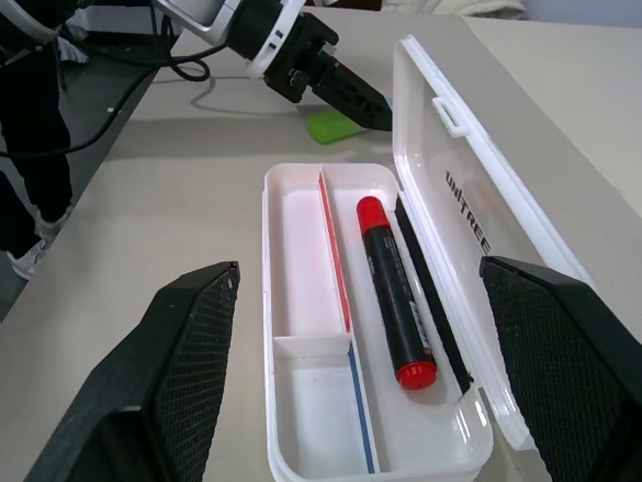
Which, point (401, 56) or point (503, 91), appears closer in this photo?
point (401, 56)

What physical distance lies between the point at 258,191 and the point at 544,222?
0.678ft

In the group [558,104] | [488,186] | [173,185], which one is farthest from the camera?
[558,104]

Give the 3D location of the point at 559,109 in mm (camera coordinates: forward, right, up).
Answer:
(431, 241, 133)

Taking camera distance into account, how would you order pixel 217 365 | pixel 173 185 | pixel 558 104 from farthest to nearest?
pixel 558 104 > pixel 173 185 > pixel 217 365

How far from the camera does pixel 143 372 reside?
61 mm

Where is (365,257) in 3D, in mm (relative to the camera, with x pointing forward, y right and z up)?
(251, 26, -10)

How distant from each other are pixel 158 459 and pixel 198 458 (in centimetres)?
1.4

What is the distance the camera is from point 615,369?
0.06 meters

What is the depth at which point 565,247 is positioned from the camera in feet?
0.36

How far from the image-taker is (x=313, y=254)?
9.93 inches

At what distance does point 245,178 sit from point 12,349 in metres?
0.17

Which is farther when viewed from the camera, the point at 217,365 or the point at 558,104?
the point at 558,104

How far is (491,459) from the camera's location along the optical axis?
0.17m

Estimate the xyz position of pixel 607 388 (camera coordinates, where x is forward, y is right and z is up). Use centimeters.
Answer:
(6.0, 4.1, -2.1)

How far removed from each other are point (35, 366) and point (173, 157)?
17.4 centimetres

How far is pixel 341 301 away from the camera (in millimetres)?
218

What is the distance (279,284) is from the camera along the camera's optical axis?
236mm

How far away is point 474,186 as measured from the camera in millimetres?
182

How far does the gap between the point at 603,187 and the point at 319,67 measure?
238 mm

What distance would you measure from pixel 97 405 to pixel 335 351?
0.15 metres

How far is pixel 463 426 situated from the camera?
180 millimetres

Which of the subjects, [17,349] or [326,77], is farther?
[326,77]
